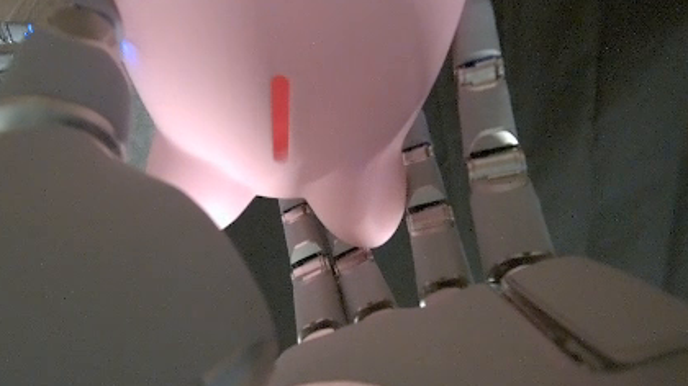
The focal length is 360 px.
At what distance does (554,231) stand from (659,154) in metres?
0.142

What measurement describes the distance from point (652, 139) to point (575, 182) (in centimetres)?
8.8

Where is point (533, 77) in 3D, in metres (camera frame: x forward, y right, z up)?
(0.508, 0.248, 0.137)

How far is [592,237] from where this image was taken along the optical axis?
515 millimetres

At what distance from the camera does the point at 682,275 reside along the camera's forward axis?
0.473m

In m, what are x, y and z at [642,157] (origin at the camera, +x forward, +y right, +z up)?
(0.465, 0.362, 0.036)

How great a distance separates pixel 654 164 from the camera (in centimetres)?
46.1

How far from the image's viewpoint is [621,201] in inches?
19.23

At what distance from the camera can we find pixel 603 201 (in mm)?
499

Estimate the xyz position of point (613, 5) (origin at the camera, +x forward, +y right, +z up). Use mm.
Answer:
(450, 305, 193)

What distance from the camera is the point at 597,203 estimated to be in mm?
503

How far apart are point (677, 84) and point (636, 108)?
0.128 feet

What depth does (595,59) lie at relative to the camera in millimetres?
468

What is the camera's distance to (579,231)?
1.714 feet

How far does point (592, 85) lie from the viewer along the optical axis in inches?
18.73

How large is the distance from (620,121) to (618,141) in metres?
0.022
